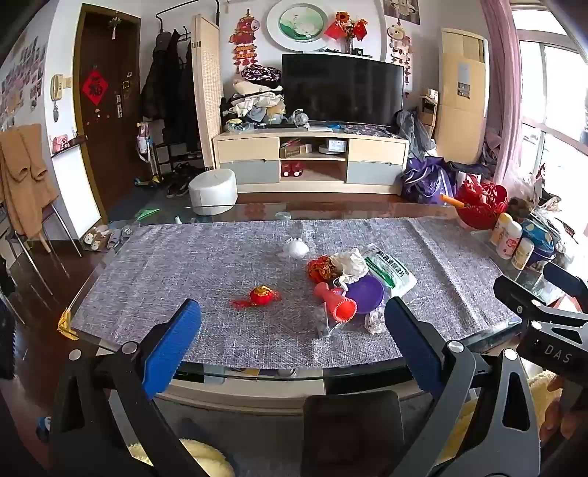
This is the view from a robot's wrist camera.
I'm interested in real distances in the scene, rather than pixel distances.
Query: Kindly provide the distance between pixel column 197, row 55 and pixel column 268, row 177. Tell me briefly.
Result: Roughly 108.1 centimeters in a straight line.
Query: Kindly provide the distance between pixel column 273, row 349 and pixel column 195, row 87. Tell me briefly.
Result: Roughly 162.3 centimeters in a straight line.
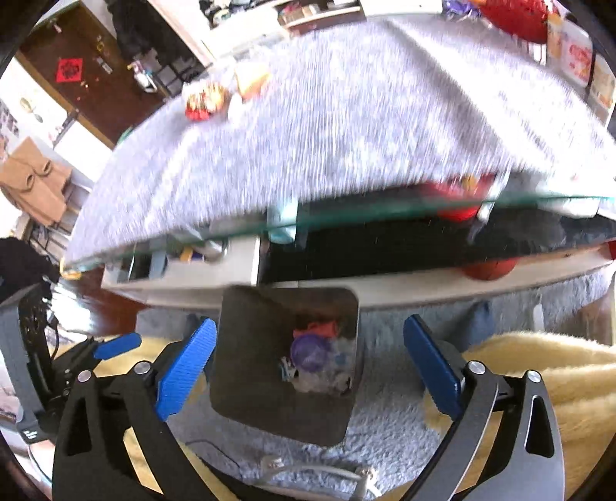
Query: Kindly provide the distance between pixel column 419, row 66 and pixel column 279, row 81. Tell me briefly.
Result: Roughly 15.8 centimeters in a straight line.
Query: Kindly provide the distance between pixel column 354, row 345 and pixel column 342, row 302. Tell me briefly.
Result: Roughly 21.4 centimeters in a straight line.
